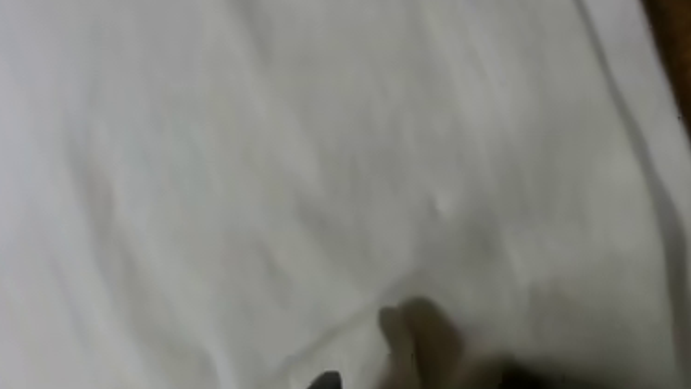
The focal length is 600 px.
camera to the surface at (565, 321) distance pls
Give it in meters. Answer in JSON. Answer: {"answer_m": 0.093}
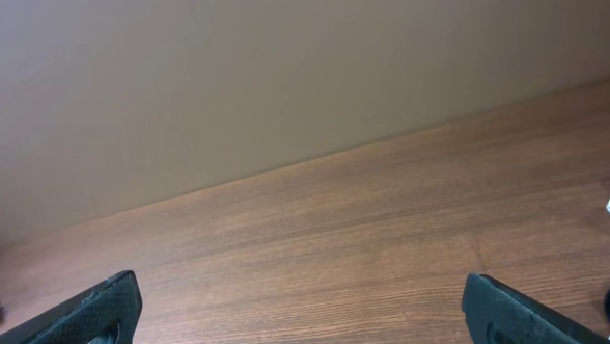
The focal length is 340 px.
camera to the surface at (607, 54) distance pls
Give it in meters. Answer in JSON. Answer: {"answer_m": 0.495}
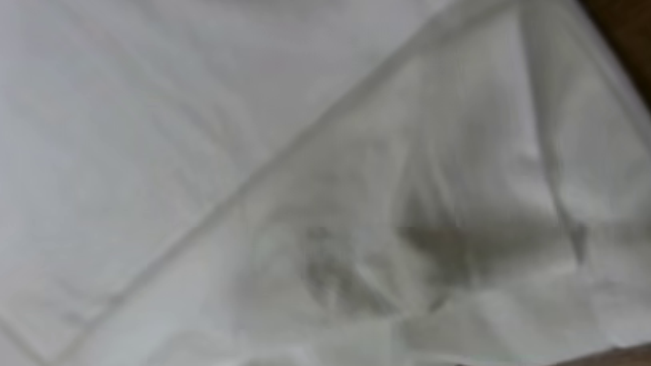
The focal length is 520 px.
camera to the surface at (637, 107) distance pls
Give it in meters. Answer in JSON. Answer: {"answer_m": 0.111}
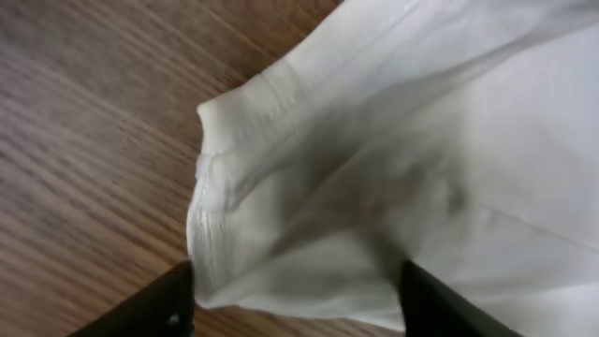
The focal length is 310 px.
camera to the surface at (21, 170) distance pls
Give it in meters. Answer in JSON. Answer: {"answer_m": 0.092}
